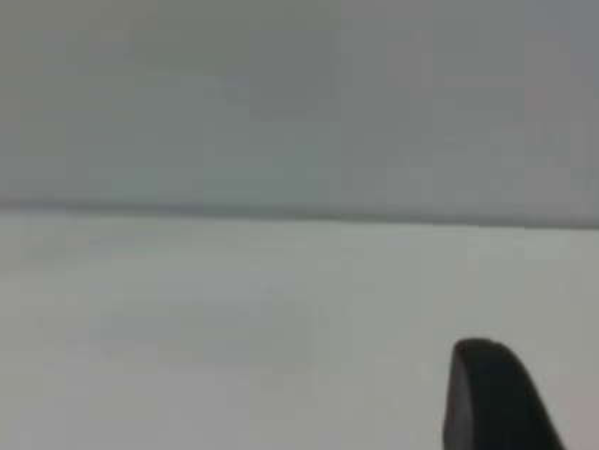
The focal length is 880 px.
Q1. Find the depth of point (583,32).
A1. 543 mm

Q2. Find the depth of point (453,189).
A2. 662 mm

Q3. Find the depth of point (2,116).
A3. 594 mm

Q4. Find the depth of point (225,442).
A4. 558 mm

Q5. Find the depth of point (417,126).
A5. 607 mm

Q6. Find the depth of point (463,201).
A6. 673 mm

